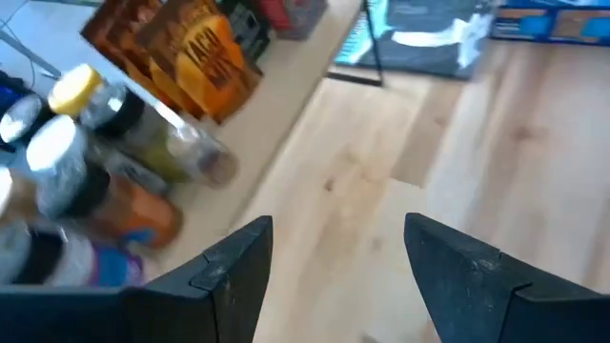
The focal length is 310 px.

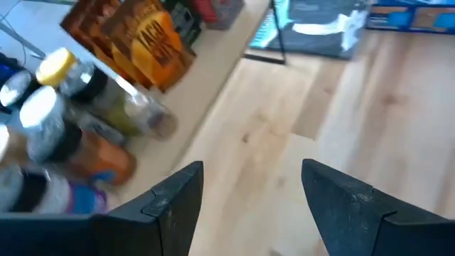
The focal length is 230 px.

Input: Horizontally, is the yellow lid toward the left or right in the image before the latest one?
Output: left
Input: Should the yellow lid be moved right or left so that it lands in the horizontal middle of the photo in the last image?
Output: right
